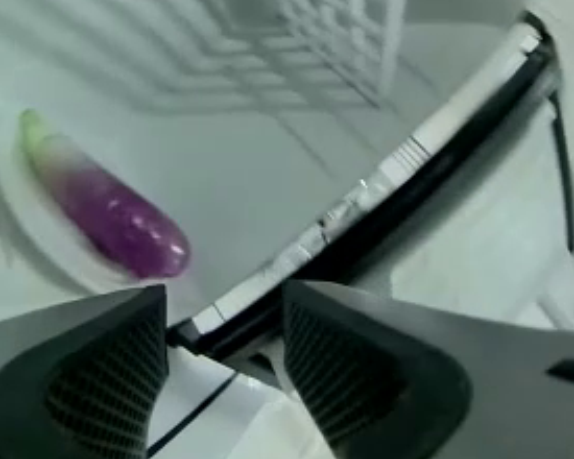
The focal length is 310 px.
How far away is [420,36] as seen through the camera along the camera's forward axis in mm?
262

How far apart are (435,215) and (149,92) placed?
1.006ft

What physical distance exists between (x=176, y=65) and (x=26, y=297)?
255 mm

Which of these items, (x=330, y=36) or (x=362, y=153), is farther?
(x=362, y=153)

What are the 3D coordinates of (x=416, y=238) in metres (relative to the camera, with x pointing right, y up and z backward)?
(0.117, -0.012, -0.293)

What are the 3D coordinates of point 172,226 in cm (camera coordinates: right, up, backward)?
(-8.6, 0.0, -23.4)

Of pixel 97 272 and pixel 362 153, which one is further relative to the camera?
pixel 362 153

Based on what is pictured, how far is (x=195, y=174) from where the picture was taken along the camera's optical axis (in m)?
0.32

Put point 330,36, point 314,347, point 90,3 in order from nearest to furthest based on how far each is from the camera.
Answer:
1. point 314,347
2. point 90,3
3. point 330,36

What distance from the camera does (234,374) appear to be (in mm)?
382

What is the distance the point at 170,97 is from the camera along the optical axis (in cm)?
31.1

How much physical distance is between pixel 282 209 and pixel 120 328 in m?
0.22

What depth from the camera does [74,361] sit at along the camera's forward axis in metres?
0.07

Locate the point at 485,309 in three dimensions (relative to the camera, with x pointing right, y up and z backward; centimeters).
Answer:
(28.7, -12.8, -45.6)

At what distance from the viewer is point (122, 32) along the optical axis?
0.20 meters

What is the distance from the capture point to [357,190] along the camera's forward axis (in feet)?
0.94

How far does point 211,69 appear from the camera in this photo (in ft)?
1.00

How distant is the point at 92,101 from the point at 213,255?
0.19 metres

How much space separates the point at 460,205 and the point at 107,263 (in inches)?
11.99

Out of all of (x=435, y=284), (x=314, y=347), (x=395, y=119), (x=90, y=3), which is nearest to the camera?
(x=314, y=347)

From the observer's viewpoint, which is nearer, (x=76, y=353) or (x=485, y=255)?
(x=76, y=353)

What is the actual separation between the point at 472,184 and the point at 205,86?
0.28 metres

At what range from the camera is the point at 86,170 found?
0.657 feet
